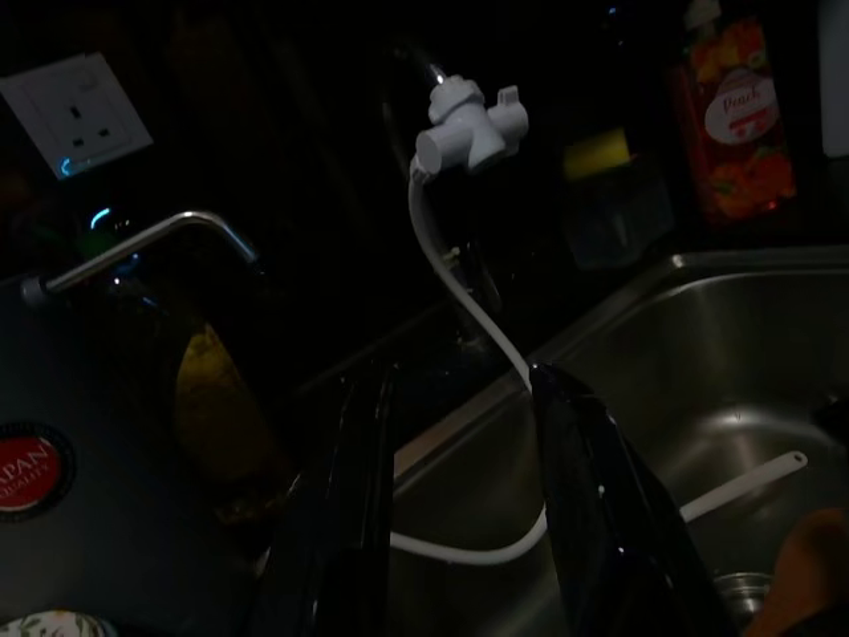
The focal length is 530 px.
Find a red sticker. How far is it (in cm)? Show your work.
Pixel: (31, 461)
Edge pixels: (31, 437), (31, 507)
Size in pixels = 507 - 437 = 70 px
Physical size ≈ 3.6 cm
Distance from the camera = focal length * physical size / size in pixels = 530 * 3.6 / 70 = 27.3 cm
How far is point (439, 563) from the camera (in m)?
0.466
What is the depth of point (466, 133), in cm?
35.2
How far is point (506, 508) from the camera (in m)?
0.517
